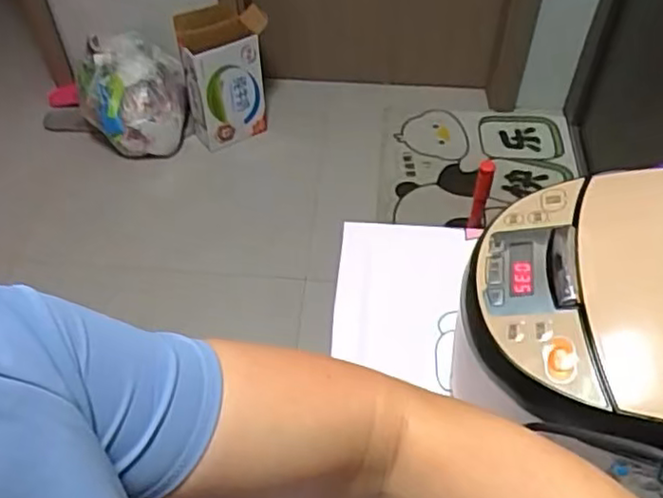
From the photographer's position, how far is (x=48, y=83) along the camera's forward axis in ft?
6.626

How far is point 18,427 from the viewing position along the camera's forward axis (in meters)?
0.217

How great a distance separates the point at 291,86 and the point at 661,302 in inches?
64.44

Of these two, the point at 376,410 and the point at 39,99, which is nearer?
the point at 376,410

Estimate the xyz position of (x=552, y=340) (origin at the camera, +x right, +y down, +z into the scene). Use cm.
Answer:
(15.4, 6.4, 46.1)

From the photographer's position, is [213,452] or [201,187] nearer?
[213,452]

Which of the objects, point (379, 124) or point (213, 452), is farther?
point (379, 124)

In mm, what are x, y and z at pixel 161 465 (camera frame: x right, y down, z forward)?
(-68, 86, 261)

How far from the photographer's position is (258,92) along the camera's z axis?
6.277ft

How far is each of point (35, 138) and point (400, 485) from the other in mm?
1956

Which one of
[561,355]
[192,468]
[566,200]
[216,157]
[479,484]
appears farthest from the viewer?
[216,157]

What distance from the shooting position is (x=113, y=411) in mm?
248

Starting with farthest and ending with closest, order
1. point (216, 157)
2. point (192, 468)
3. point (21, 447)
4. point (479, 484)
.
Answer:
point (216, 157) > point (479, 484) > point (192, 468) > point (21, 447)

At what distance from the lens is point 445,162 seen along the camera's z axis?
6.481ft

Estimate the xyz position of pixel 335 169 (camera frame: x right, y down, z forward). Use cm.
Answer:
(1.2, -23.2, 192.5)

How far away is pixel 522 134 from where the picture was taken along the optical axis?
79.45 inches

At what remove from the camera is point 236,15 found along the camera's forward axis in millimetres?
1750

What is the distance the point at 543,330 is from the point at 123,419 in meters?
0.315

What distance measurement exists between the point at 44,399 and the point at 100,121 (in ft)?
5.697

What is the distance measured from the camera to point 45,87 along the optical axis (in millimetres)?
2000

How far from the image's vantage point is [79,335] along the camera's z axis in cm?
25.1

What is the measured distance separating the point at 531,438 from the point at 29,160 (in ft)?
6.493

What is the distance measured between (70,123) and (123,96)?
0.271m
